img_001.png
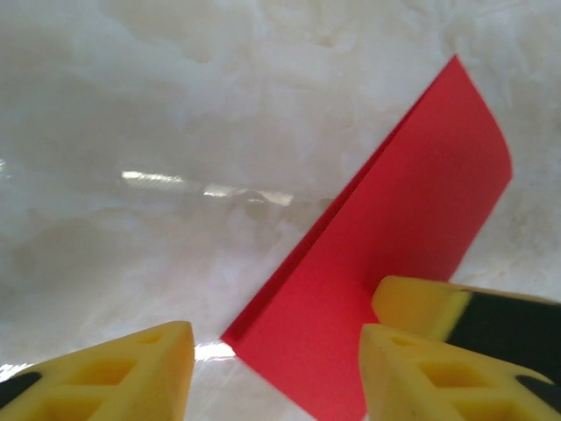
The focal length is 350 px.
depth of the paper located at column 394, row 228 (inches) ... 7.1
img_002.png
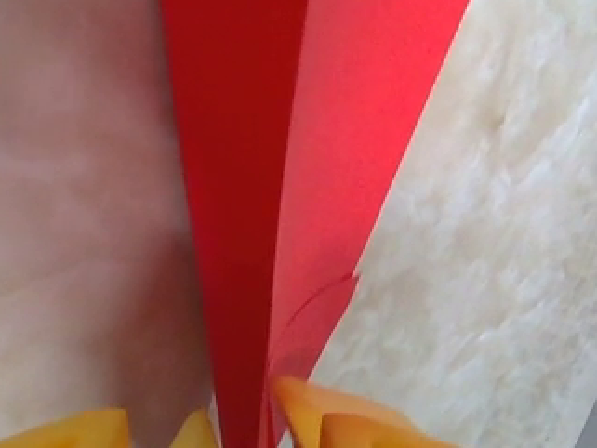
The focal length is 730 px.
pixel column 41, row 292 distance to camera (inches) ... 5.6
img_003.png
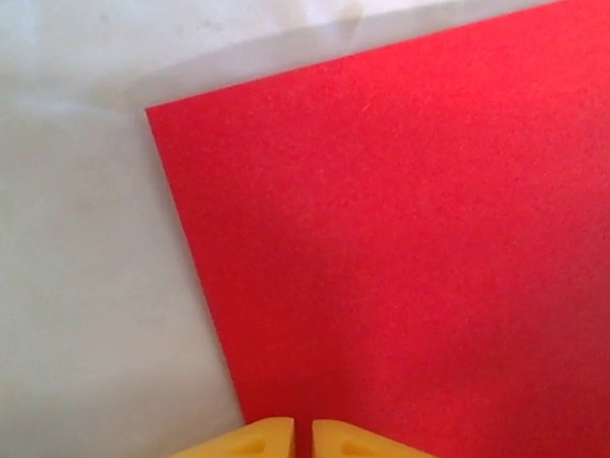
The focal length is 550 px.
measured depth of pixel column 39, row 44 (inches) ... 2.9
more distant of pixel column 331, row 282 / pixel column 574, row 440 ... pixel column 574, row 440
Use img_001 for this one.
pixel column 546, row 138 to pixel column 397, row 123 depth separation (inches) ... 3.2
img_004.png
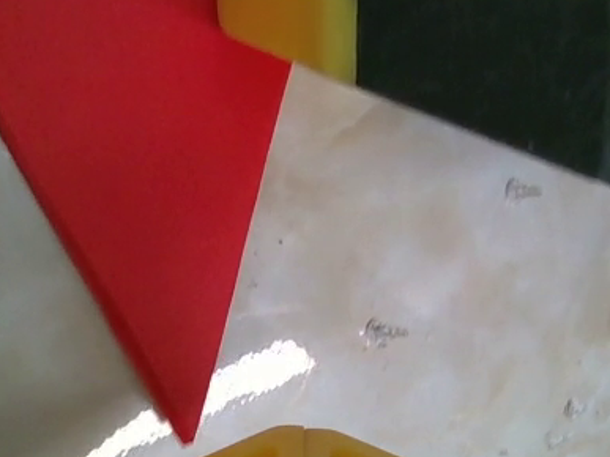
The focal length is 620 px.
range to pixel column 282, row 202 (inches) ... 4.8
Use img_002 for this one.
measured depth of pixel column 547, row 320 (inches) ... 16.4
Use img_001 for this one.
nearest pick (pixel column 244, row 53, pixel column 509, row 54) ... pixel column 244, row 53
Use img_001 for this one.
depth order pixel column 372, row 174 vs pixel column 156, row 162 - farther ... pixel column 372, row 174
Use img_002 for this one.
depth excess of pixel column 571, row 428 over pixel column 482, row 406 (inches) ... 7.0
